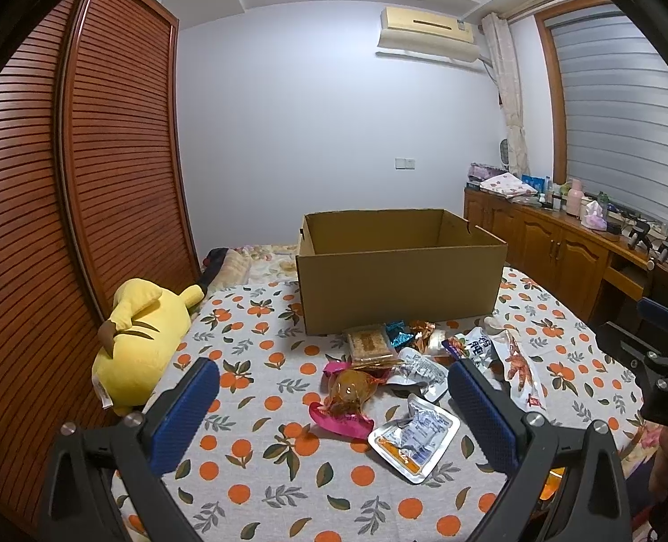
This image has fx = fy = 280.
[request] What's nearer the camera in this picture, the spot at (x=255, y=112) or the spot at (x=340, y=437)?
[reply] spot at (x=340, y=437)
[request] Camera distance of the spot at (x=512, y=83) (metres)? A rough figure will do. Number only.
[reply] 1.5
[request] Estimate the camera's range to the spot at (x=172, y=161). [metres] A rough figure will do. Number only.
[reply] 1.0
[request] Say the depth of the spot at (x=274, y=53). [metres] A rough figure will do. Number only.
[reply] 1.6
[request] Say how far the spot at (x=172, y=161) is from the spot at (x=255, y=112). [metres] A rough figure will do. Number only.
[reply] 1.1
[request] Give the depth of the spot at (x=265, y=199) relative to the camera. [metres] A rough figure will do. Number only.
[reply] 2.1
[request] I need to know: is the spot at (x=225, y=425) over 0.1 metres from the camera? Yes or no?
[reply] yes
